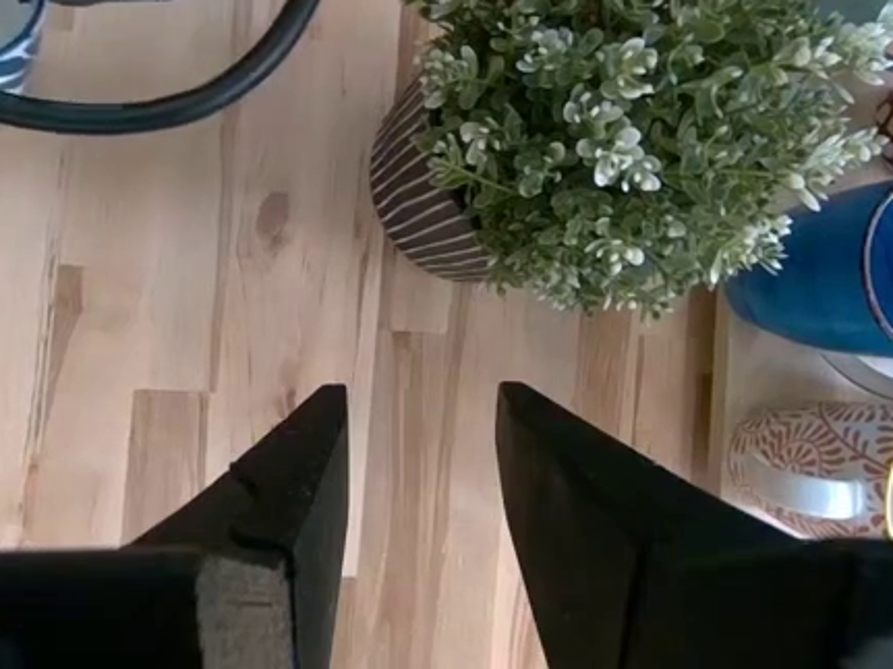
- If a marble started at the yellow-rimmed white mug at (x=854, y=469) and rolled straight toward the left edge of the photo, would it cross the photo's centre line?
- yes
- If this photo were flipped upside down, would the blue mug at (x=889, y=286) appear above the yellow-rimmed white mug at (x=854, y=469)?
- no
